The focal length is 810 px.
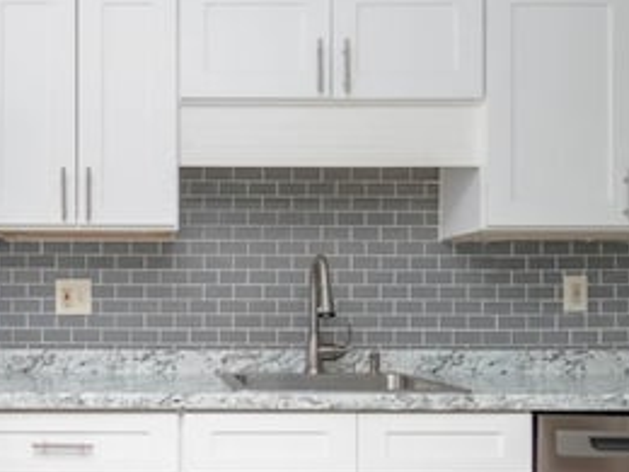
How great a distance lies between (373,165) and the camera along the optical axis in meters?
2.60

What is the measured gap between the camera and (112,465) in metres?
2.04

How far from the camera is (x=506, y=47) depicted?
2.62 m

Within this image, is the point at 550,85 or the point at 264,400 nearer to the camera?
the point at 264,400

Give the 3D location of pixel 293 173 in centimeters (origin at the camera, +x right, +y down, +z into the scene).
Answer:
(-8, -21, 280)

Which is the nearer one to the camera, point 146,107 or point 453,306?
point 146,107

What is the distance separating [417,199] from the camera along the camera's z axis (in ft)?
9.47

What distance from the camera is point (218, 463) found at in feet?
6.85

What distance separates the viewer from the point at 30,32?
7.66 ft

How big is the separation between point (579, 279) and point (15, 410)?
1933 millimetres

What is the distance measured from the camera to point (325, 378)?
2.67m

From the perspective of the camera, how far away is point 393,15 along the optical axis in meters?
2.56

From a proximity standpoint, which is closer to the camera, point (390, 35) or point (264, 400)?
point (264, 400)

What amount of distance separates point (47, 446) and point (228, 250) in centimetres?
98

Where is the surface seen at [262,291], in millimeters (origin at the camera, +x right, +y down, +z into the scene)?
(-180, 188, 2757)

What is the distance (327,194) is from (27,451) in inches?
52.4

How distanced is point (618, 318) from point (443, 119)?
967 millimetres

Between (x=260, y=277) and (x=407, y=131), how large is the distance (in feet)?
2.14

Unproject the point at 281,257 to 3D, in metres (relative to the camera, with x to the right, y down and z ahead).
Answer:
(-0.12, 0.08, 2.78)

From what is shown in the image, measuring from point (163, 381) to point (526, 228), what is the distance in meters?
1.17

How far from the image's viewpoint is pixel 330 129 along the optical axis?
8.35ft
